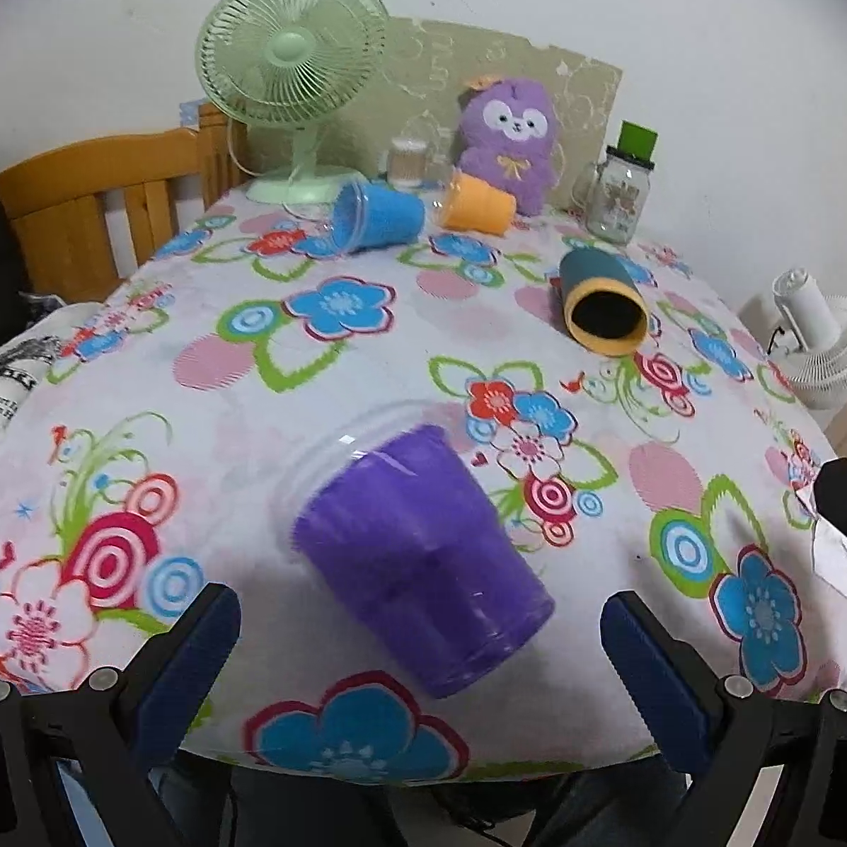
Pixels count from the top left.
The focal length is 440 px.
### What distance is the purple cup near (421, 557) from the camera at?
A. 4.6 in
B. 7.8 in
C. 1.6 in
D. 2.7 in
A. 4.6 in

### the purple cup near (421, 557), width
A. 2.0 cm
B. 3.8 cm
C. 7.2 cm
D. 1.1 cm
C. 7.2 cm

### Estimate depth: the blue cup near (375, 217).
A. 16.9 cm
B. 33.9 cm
B. 33.9 cm

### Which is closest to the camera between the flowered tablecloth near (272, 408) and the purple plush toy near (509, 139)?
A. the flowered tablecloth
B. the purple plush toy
A. the flowered tablecloth

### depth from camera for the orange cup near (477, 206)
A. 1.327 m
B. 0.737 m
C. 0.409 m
C. 0.409 m

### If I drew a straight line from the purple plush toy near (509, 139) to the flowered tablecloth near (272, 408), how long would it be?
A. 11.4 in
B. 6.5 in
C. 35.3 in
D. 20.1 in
D. 20.1 in

